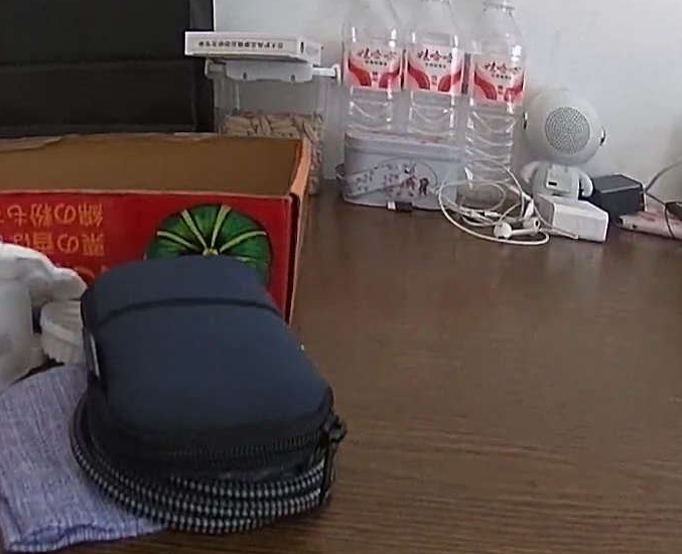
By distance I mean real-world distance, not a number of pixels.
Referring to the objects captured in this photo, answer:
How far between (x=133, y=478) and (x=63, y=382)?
75mm

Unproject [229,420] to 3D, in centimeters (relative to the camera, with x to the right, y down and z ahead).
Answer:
(-3.0, 3.8, 19.7)

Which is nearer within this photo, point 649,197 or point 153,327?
point 153,327

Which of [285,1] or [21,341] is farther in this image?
[285,1]

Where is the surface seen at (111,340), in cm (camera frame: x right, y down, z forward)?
(-7.2, 1.9, 22.8)

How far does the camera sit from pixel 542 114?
73.8 cm

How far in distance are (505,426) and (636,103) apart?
2.023ft

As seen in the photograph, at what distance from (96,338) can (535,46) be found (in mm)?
675

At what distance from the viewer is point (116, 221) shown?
0.332 metres

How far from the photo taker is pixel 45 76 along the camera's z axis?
2.236 feet

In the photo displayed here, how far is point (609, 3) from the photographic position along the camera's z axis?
2.483ft

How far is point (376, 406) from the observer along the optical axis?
0.993 feet

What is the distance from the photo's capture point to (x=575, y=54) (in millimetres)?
775

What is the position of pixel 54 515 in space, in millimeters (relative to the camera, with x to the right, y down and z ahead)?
(-81, 67, 194)

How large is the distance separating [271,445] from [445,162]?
0.521 meters

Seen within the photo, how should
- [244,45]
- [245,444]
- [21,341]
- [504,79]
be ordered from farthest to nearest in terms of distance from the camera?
[504,79], [244,45], [21,341], [245,444]

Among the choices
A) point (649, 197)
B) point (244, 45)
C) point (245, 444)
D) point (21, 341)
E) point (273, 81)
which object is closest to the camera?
point (245, 444)

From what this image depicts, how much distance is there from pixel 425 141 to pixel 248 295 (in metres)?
0.459

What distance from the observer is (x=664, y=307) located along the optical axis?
1.634ft

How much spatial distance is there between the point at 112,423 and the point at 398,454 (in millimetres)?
114

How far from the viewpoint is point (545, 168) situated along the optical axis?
0.766m

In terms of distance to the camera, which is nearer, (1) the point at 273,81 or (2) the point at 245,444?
(2) the point at 245,444

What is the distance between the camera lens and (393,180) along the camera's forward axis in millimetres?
682
